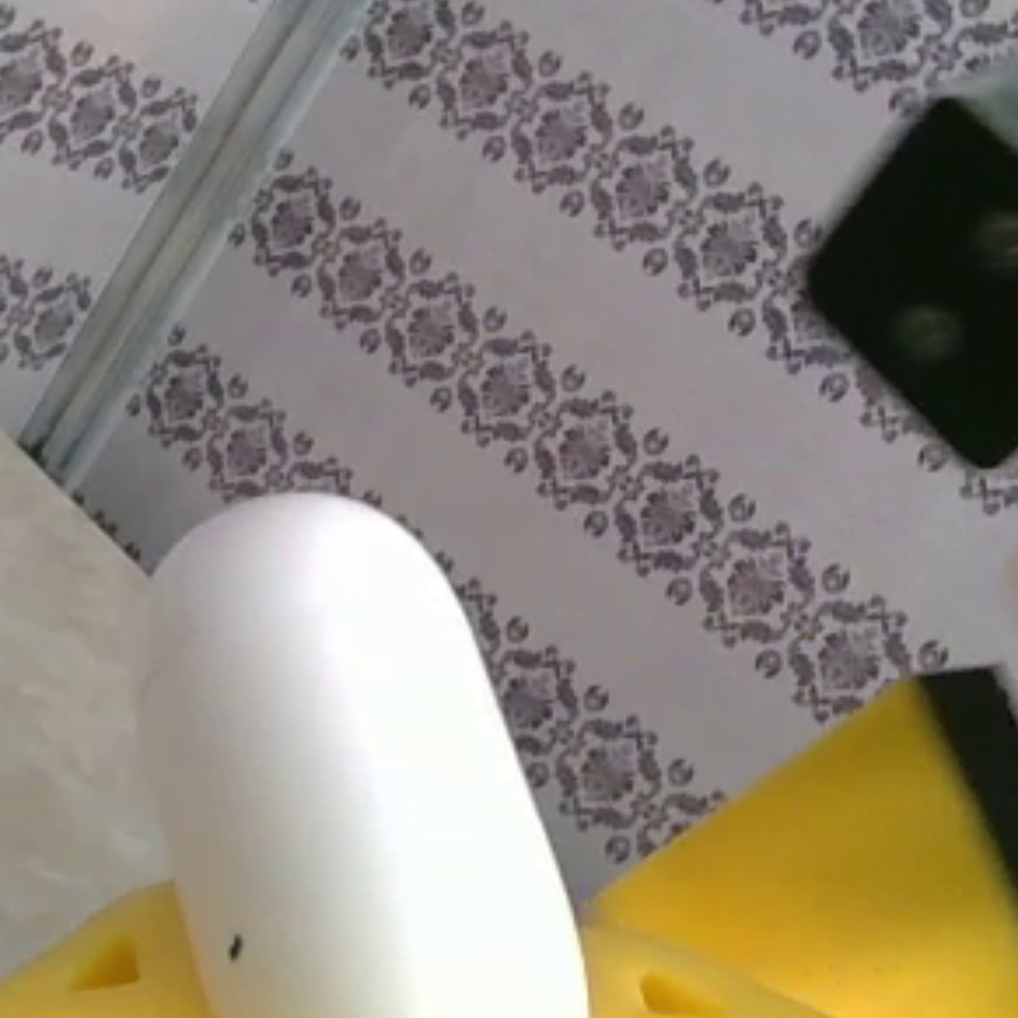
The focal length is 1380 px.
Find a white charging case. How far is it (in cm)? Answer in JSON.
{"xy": [351, 837], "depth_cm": 6.9}
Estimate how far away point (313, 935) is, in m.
0.068
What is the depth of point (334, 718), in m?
0.073
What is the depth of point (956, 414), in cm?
18.9
